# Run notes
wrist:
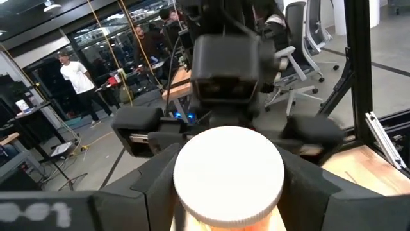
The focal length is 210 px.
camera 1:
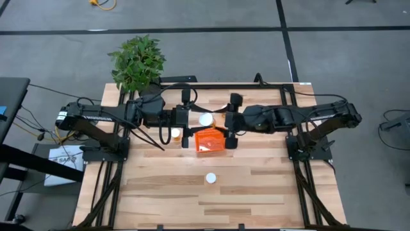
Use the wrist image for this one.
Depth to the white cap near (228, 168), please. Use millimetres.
Roughly 83 millimetres
